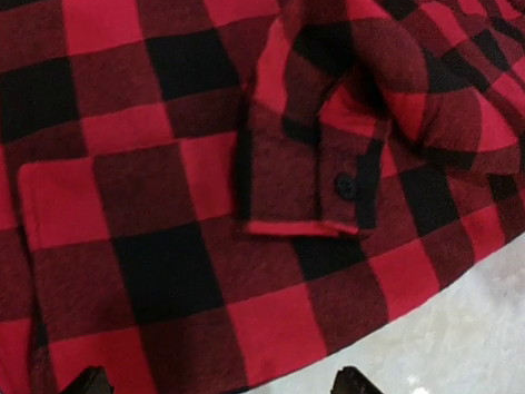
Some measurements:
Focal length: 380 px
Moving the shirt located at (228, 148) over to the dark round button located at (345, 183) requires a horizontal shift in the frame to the right.
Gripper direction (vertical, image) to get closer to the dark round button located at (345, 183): up.
